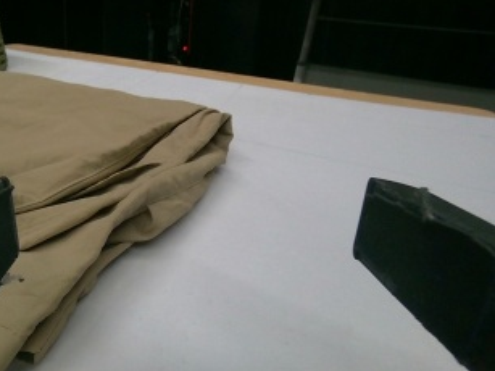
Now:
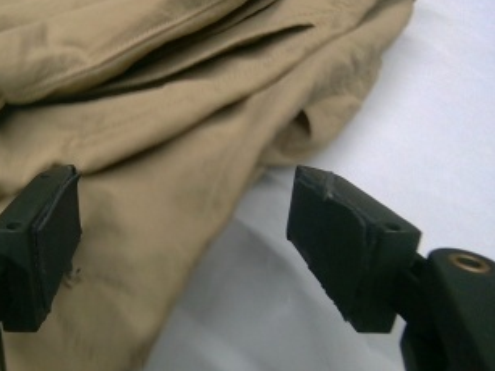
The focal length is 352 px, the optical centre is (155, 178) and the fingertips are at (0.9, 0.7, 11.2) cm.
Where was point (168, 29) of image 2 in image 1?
[82, 180]
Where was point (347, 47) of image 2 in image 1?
[171, 173]
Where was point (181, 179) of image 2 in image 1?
[75, 245]
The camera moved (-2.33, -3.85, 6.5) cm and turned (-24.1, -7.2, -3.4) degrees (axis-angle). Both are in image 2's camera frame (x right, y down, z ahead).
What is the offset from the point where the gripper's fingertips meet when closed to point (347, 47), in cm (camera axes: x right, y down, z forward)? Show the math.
In image 1: (171, 173)
Lens distortion: small
Corrected for the turn = (171, 173) rotated by (24.1, 7.2, 3.4) degrees = (226, 16)
Parallax in x = 226 − 347 = -121 px
Pixels from centre = 226 − 155 = 71 px
Depth = (focal length × move right − pixels from centre × move ahead) ÷ parallax = (352 × (-2.33) − 71 × 6.5) ÷ (-121) = (-820.16 − 461.5) ÷ (-121) = -1281.66 ÷ (-121) = 10.6 cm
Right of the camera = (x − centre x) × depth ÷ focal length = (347 − 155) × 10.6 ÷ 352 = 5.8 cm
Down from the camera = (y − centre y) × depth ÷ focal length = (47 − 178) × 10.6 ÷ 352 = -3.9 cm
From the fingertips = (right, down, depth) − fingertips = (5.8, -3.9, 10.6) − (0.9, 0.7, 11.2) = (4.9, -4.6, -0.6) cm
Would closing now pinch that exact spot? no
